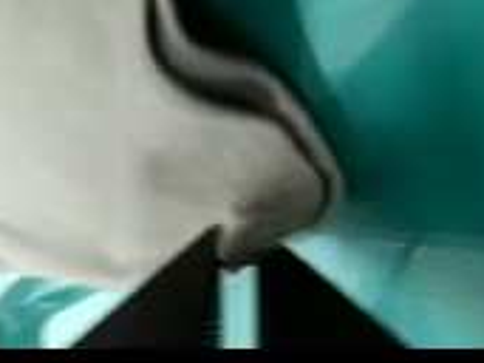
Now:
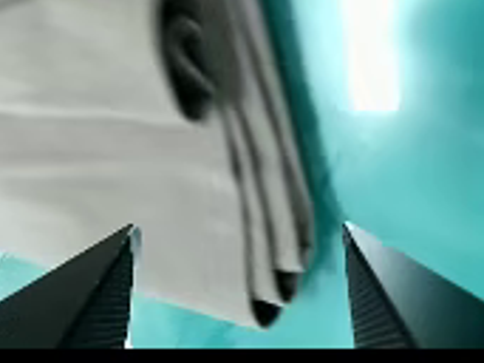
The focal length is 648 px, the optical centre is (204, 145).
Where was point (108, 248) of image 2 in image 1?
on the gripper
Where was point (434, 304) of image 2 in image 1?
on the gripper
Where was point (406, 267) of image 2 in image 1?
on the gripper
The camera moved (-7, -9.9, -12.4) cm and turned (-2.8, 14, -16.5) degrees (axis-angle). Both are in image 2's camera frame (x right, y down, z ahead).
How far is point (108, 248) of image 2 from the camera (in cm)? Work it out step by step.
In image 1: it moves with the camera, so can't triangulate
Depth ~ 15.0 cm
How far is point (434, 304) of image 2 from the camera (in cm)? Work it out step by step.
In image 1: it moves with the camera, so can't triangulate
Depth ~ 11.7 cm
